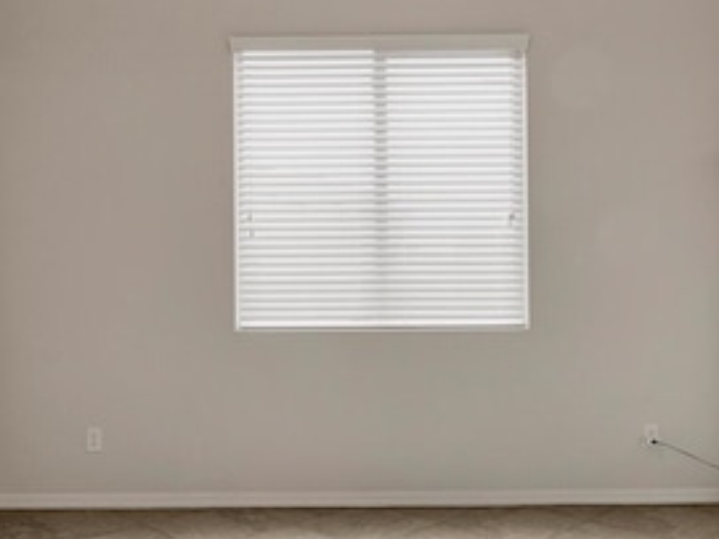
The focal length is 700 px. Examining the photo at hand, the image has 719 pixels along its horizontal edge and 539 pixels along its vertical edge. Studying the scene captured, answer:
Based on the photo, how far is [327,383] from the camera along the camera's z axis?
3624 mm

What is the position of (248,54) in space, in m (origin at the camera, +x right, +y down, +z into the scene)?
(-0.56, -1.09, 3.68)

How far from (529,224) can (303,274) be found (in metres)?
1.19

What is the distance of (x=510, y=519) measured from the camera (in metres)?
3.39

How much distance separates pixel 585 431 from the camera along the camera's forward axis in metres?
3.57

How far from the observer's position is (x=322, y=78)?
145 inches

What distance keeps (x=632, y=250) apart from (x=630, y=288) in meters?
0.19

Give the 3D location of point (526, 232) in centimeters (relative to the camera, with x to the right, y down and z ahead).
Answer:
(86, -18, 359)

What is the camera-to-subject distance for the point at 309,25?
3.67 meters

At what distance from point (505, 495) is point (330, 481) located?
91cm

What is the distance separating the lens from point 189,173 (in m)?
3.66

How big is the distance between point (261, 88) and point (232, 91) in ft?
0.49

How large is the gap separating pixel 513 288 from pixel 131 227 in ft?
6.53

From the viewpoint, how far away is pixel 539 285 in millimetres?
3586

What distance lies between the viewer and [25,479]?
3.65 meters

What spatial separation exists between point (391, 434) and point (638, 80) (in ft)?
7.23

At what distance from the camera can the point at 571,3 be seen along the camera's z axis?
3.63 meters

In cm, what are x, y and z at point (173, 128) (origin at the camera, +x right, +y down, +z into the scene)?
(-94, -71, 368)
